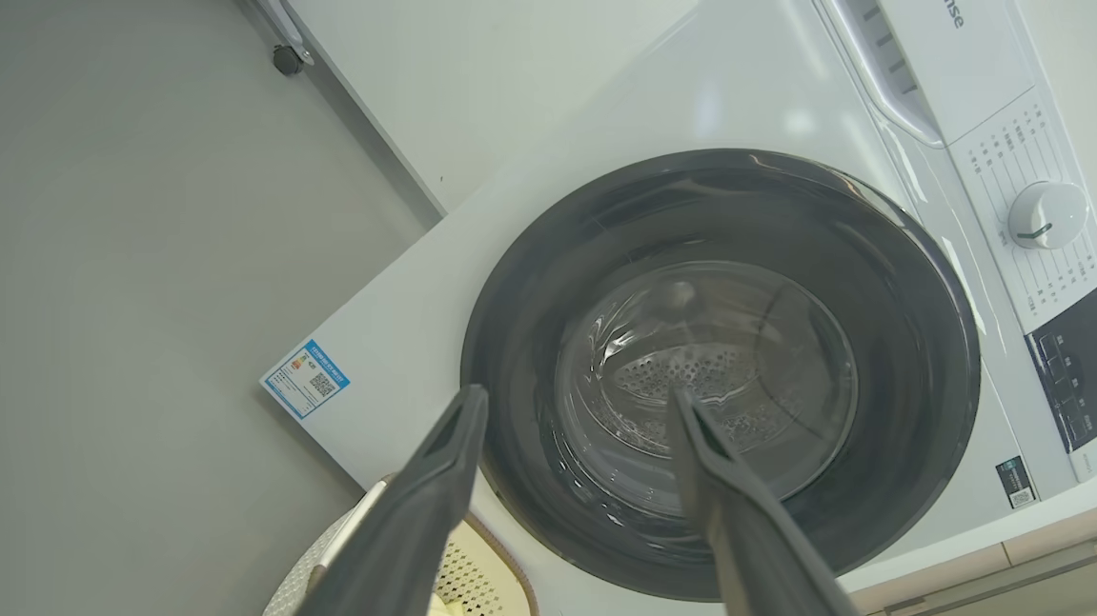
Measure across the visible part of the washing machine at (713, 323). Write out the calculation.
Real size ≈ 79.9 cm
Opposite edges: (359, 481), (1076, 162)
Apparent size = √((1076 − 359)² + (481 − 162)²) = 785 px
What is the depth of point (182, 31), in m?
0.81
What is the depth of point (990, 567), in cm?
319.9
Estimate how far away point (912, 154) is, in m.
0.37
